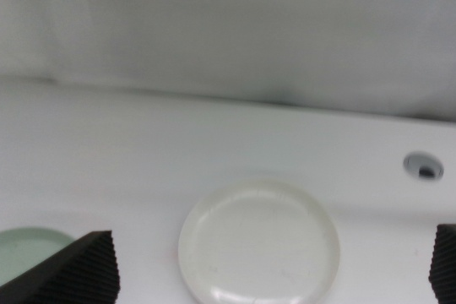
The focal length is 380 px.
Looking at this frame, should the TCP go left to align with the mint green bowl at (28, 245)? Yes.
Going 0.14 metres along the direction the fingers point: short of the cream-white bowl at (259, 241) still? Yes.
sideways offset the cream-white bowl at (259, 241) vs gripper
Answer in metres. It comes to 0.010 metres left.
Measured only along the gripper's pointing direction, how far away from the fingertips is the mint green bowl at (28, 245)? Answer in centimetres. Around 26.8 centimetres forward.
